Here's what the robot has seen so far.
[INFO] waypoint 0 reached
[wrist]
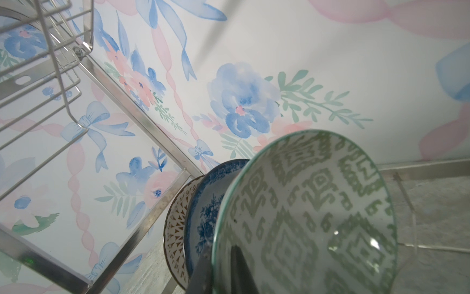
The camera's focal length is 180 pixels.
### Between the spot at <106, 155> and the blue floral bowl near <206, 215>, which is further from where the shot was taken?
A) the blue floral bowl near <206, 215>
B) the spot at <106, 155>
B) the spot at <106, 155>

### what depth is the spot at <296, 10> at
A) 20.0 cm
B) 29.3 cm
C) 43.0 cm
A) 20.0 cm

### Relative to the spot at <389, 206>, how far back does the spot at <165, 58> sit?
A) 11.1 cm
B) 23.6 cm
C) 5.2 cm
B) 23.6 cm

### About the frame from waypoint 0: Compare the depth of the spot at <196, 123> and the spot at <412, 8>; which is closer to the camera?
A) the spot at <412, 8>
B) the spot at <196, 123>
A) the spot at <412, 8>

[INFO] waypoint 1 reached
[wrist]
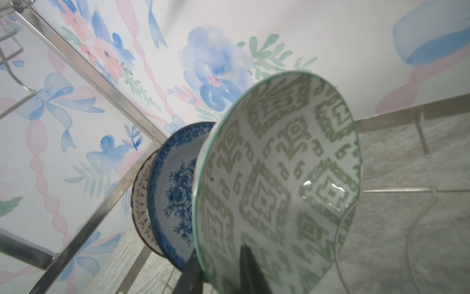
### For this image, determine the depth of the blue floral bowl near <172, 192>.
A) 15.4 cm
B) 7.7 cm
A) 15.4 cm

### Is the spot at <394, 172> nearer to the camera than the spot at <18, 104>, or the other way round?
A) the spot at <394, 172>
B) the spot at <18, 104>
A) the spot at <394, 172>

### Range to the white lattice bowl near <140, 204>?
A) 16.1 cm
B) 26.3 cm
A) 16.1 cm

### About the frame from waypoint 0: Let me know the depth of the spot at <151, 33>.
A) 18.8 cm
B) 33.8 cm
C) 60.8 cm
B) 33.8 cm

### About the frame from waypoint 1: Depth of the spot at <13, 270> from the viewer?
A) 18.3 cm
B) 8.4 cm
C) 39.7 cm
C) 39.7 cm

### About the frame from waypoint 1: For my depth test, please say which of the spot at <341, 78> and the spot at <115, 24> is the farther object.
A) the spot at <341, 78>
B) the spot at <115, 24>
B) the spot at <115, 24>

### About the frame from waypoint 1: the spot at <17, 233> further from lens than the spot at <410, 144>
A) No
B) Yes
B) Yes

